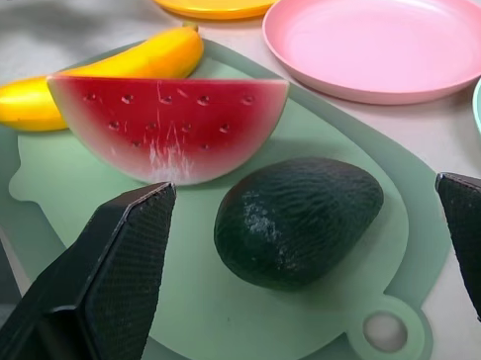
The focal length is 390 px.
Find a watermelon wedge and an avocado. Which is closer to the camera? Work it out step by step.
Watermelon wedge: at (179, 132), depth ≈ 21.5 cm
Avocado: at (296, 216), depth ≈ 16.2 cm
Comparison: 16.2 < 21.5
Closer to the camera: avocado
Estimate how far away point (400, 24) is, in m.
0.347
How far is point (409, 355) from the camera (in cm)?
16.0
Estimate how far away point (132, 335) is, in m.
0.072
